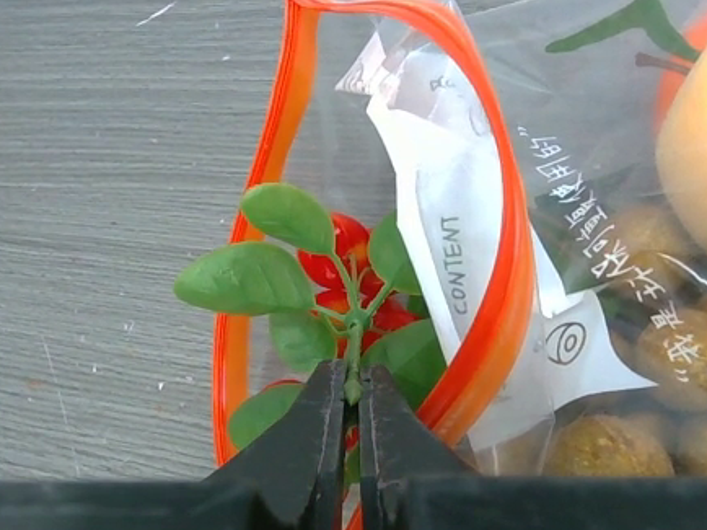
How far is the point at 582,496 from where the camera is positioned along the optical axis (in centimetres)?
3.3

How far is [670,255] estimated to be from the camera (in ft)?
0.569

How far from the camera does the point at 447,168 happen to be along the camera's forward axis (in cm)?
15.6

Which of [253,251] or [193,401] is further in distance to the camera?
[193,401]

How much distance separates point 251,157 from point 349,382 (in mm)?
193

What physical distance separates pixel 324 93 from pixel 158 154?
0.307 ft

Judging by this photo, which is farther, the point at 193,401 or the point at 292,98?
the point at 193,401

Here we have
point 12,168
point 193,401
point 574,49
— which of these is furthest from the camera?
point 12,168

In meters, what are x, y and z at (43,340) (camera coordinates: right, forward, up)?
(-0.142, 0.291, -0.034)

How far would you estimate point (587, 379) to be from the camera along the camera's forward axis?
159 mm

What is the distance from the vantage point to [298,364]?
156 millimetres

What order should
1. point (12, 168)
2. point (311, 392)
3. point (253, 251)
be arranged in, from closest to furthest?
point (311, 392) < point (253, 251) < point (12, 168)

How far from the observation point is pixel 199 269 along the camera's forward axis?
146 mm

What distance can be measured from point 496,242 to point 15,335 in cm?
24.4

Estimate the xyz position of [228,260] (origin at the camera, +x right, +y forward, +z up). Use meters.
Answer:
(-0.028, 0.146, 0.001)

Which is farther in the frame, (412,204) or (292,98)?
(292,98)

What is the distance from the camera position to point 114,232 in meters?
0.306

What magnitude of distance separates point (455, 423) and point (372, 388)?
2.5cm

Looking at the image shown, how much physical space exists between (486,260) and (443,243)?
10 millimetres

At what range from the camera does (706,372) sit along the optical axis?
0.163 metres

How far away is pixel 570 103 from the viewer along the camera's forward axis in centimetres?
27.6

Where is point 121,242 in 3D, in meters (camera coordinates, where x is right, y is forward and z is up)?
(-0.109, 0.303, 0.011)

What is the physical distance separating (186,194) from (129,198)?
1.21 inches
